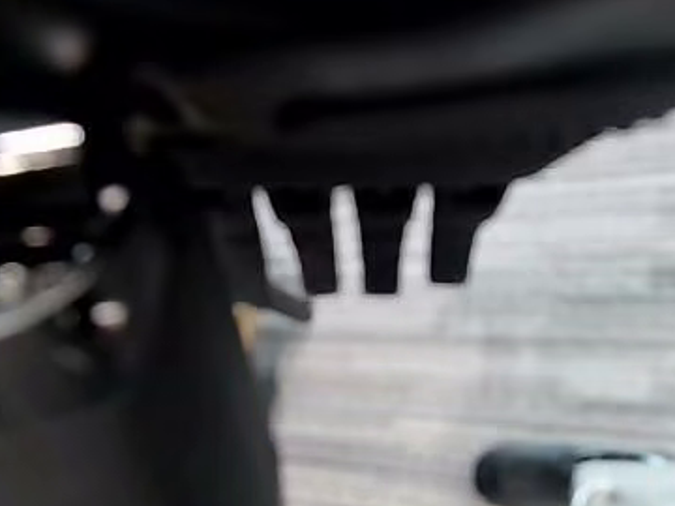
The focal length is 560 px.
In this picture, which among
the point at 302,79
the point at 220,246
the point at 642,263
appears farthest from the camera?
the point at 642,263

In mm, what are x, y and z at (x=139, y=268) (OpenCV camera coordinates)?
(-21, 2, 62)

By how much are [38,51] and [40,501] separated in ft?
0.152

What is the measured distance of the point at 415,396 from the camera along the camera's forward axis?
0.601m

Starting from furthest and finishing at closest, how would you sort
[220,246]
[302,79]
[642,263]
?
[642,263], [220,246], [302,79]

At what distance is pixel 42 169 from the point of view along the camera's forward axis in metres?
0.060

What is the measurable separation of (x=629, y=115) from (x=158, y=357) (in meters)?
0.056

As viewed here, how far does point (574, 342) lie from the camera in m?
0.538

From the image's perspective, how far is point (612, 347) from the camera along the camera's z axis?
0.522 meters

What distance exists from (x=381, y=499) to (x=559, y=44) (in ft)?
2.015

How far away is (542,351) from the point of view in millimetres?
550

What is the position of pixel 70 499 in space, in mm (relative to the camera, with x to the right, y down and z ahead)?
(-29, 27, 63)

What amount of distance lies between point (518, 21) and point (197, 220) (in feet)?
0.138

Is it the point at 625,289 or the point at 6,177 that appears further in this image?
the point at 625,289

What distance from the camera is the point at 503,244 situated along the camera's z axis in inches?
23.50

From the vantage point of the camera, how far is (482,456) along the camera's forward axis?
1.810ft

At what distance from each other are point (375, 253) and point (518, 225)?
0.490 metres

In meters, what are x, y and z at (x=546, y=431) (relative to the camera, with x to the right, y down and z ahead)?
(0.204, 0.175, 0.529)

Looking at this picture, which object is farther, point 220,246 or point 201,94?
point 220,246

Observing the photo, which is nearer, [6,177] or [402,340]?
[6,177]

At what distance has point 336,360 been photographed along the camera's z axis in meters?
0.659

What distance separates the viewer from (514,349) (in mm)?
564
